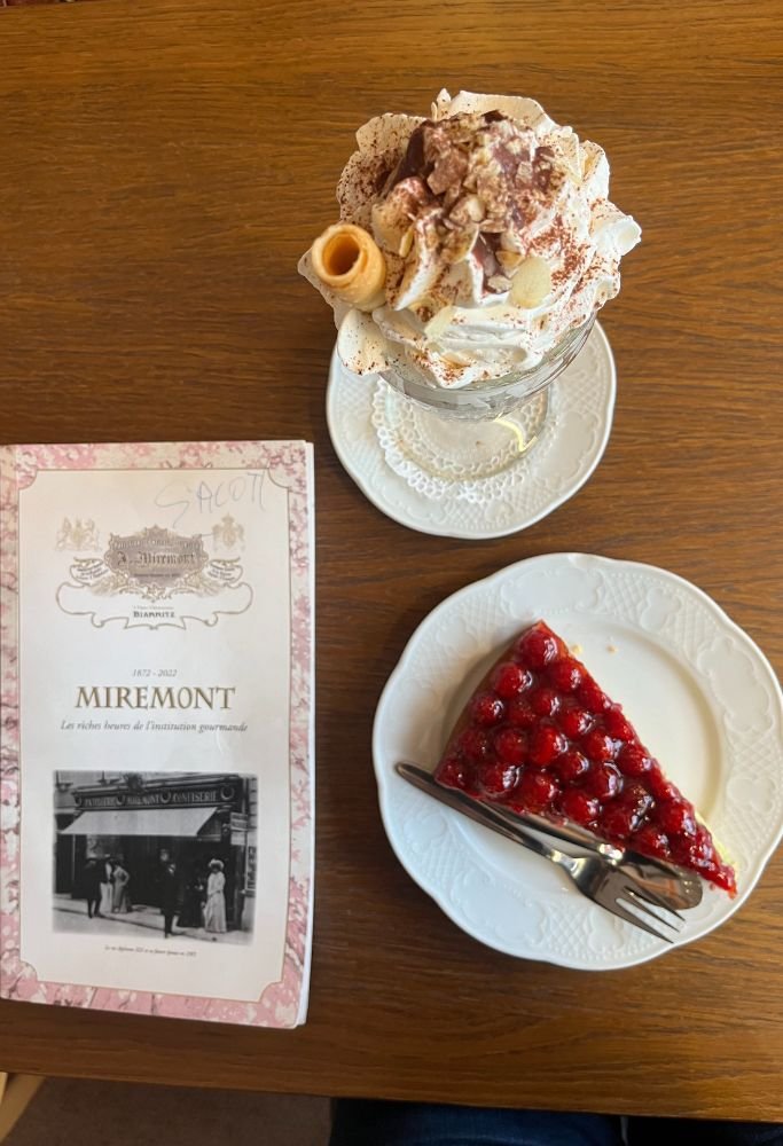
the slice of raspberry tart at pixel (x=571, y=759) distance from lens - 18.3 in
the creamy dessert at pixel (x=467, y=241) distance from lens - 13.9 in
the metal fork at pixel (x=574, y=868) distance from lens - 18.5 in
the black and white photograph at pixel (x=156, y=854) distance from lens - 19.2 in
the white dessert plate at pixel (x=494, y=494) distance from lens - 18.8 in
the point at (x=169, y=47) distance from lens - 19.6 in
